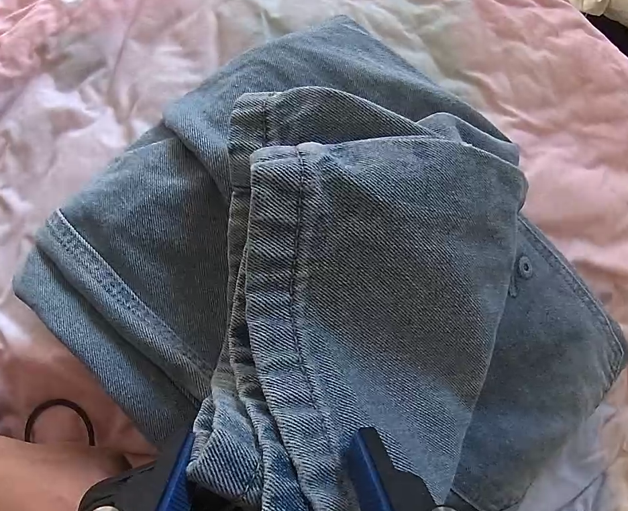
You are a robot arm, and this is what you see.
Input: Which has the larger depth value, the spot at pixel x=208, y=332 or the spot at pixel x=337, y=64?
Output: spot at pixel x=337, y=64
Input: How far back from the lens is the spot at pixel x=246, y=495 (millimetres)?
Output: 96
Input: Depth to the spot at pixel x=276, y=205, please. Measure in millimetres.
Output: 126
Input: is the spot at pixel x=450, y=146 behind the spot at pixel x=98, y=21 depth-wise
(yes/no)
Output: No
Input: Tell me the distance from the viewpoint to the spot at pixel x=184, y=417. Measure in millimetres.
Output: 164
Input: Can you measure the spot at pixel x=98, y=21 to the spot at pixel x=337, y=64 (millimetres)?
Output: 228
Input: Give me the direct distance from the spot at pixel x=208, y=332 to the spot at pixel x=450, y=146. Measure in millimetres.
Output: 128
